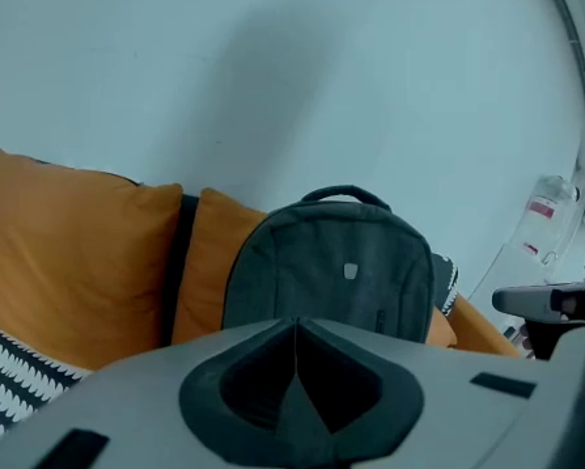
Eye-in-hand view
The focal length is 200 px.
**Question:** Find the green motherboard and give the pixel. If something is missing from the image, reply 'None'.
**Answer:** None

